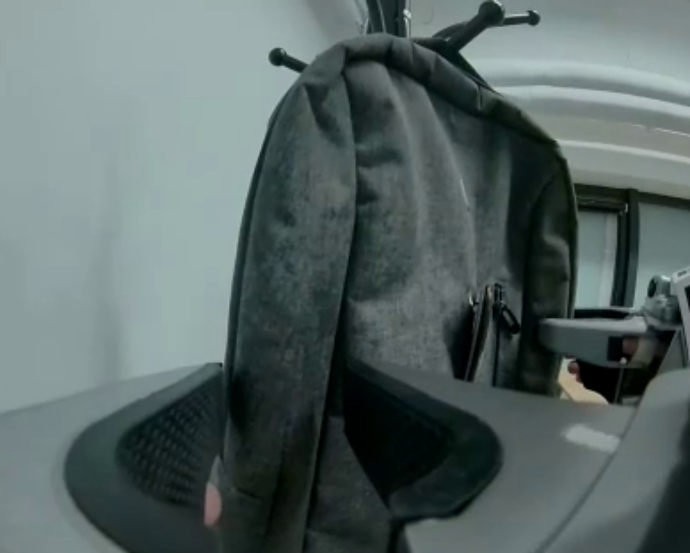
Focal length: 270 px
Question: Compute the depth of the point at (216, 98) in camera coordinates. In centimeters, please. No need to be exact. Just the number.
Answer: 71

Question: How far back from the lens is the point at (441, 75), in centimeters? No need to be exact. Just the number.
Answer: 14

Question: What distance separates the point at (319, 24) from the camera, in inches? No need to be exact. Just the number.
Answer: 49

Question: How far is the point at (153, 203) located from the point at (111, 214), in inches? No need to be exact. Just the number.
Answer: 5

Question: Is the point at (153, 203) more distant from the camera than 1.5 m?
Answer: Nope

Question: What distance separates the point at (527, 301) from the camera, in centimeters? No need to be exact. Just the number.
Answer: 23

